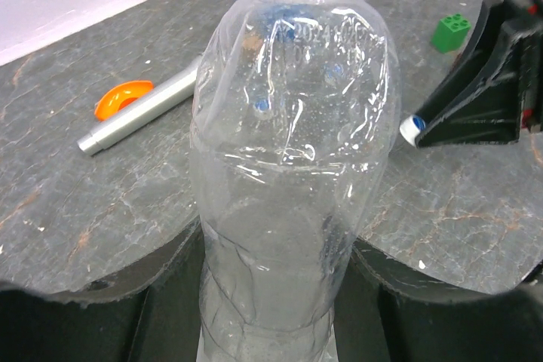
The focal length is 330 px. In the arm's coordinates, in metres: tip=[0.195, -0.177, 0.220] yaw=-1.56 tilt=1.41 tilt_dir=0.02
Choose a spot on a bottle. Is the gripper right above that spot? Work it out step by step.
Bottle: at (293, 124)
Where the gripper would land: (269, 222)
Gap right in the picture ≈ 0.011 m
Gap up in the picture ≈ 0.009 m
Picture right, in the arm's axes = (cos(yaw), sin(yaw)) = (cos(-1.56), sin(-1.56)) = (0.011, -1.000)
Picture up, in the arm's axes = (-sin(yaw), cos(yaw)) = (1.000, 0.011)
Move = gap right × picture right + gap up × picture up = 0.011 × (0.011, -1.000) + 0.009 × (1.000, 0.011) = (0.009, -0.011) m
Goal = tip + move = (0.195, -0.177) + (0.009, -0.011) = (0.204, -0.188) m
Length of the move = √(0.009² + (-0.011)²) = 0.014 m
Lined up (within 0.02 m)? 0.014 < 0.02, so yes
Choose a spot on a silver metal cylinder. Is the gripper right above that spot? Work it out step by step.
Silver metal cylinder: at (173, 90)
Where the gripper would land: (269, 222)
Gap right in the picture ≈ -0.140 m
Gap up in the picture ≈ 0.269 m
Picture right, in the arm's axes = (cos(yaw), sin(yaw)) = (cos(-1.56), sin(-1.56)) = (0.011, -1.000)
Picture up, in the arm's axes = (-sin(yaw), cos(yaw)) = (1.000, 0.011)
Move = gap right × picture right + gap up × picture up = -0.140 × (0.011, -1.000) + 0.269 × (1.000, 0.011) = (0.267, 0.143) m
Goal = tip + move = (0.195, -0.177) + (0.267, 0.143) = (0.462, -0.034) m
Length of the move = √(0.267² + 0.143²) = 0.303 m
Lined up (within 0.02 m)? 0.303 ≥ 0.02, so no
